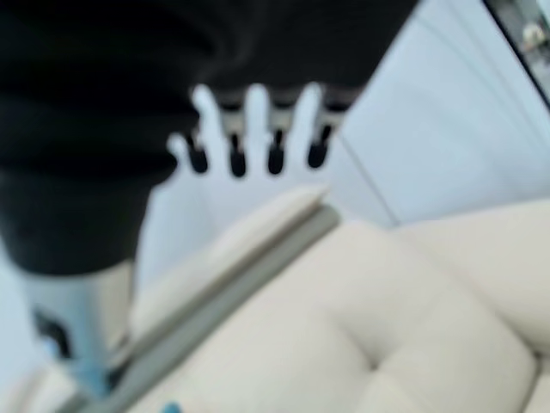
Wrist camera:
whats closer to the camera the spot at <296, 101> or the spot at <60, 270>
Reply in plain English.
The spot at <60, 270> sits closer.

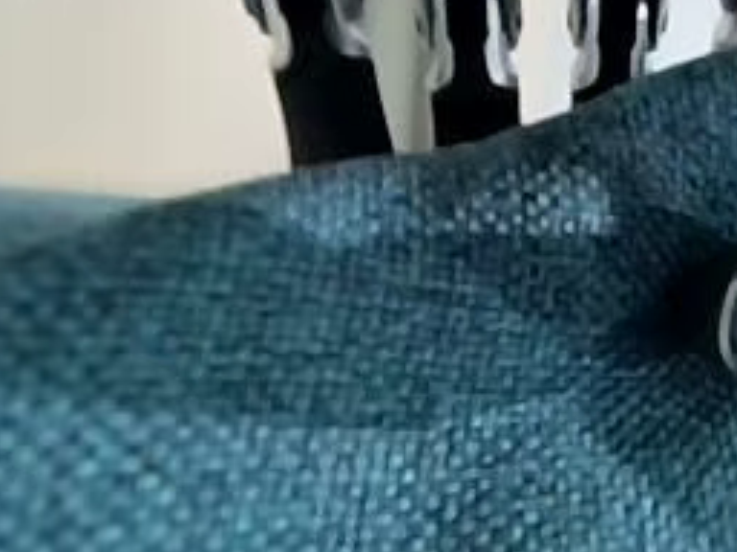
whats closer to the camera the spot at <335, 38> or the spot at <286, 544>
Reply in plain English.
The spot at <286, 544> sits closer.

